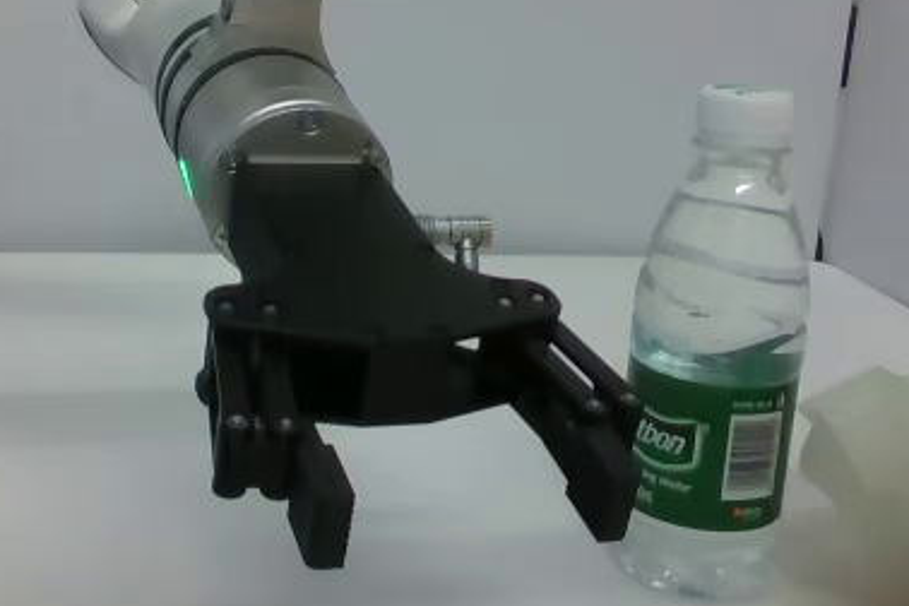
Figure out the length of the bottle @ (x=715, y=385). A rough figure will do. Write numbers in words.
Eighteen centimetres.
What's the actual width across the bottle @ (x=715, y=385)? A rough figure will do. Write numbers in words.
Six centimetres.
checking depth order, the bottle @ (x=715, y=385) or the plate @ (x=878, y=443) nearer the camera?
The bottle.
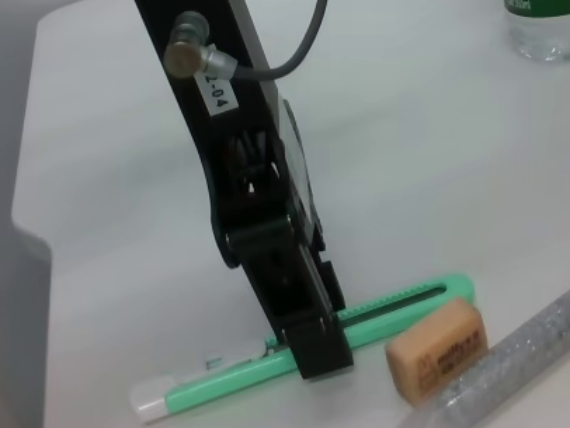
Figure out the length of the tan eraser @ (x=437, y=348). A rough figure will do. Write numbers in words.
Three centimetres.
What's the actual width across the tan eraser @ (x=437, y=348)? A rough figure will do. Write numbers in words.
Two centimetres.
